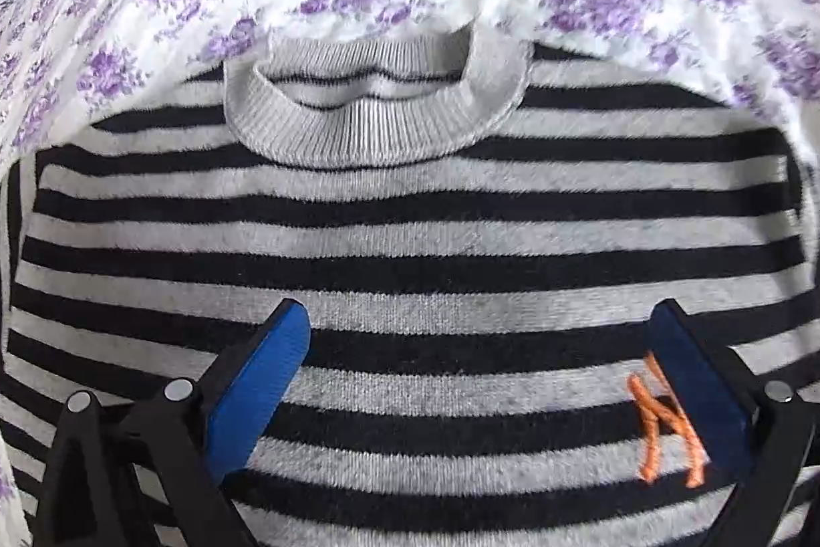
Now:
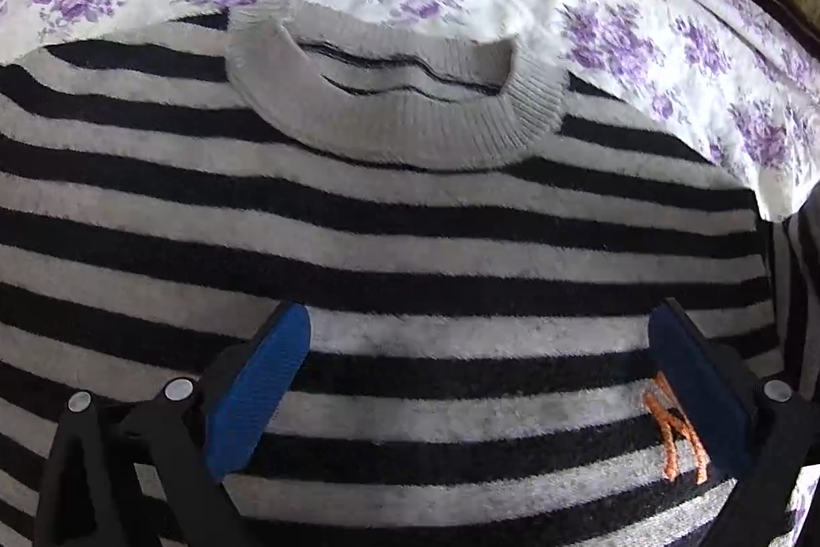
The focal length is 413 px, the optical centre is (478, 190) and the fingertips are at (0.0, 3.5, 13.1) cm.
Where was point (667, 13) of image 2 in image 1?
out of view
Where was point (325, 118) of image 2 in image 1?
[295, 137]
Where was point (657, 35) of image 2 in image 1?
out of view
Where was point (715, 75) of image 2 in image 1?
[731, 8]
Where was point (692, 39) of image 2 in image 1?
out of view
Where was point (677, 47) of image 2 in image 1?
out of view
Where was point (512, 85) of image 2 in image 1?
[470, 70]
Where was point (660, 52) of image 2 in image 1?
out of view
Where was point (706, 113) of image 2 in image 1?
[725, 51]
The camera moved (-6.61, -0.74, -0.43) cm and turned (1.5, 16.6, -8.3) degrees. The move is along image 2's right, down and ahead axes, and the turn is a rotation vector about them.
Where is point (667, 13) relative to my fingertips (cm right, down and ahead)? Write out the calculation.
In image 1: out of view, so can't triangulate
Depth by eye ≈ 26.4 cm
Right of the camera ≈ 14.1 cm
Down from the camera ≈ -13.1 cm
From the fingertips = (right, down, depth) − fingertips = (14.1, -13.1, 26.4) − (0.0, 3.5, 13.1) = (14.1, -16.6, 13.3) cm
Between the fingers? no
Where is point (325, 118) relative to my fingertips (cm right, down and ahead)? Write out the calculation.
In image 1: (295, 137)
Lens distortion: small
With the camera's turn undone = (295, 137) rotated by (-1.5, -16.6, 8.3) degrees = (139, 98)
Shift in x = 139 − 325 = -186 px
Pixels from centre = 139 − 478 = -339 px
Depth = (focal length × move right − pixels from centre × move ahead) / shift = (413 × (-6.61) − (-339) × (-0.43)) / (-186) = (-2729.93 − 145.77) / (-186) = -2875.7 / (-186) = 15.5 cm
Right of the camera ≈ -6.1 cm
Down from the camera ≈ -2.9 cm
From the fingertips = (right, down, depth) − fingertips = (-6.1, -2.9, 15.5) − (0.0, 3.5, 13.1) = (-6.1, -6.4, 2.4) cm
Between the fingers? no
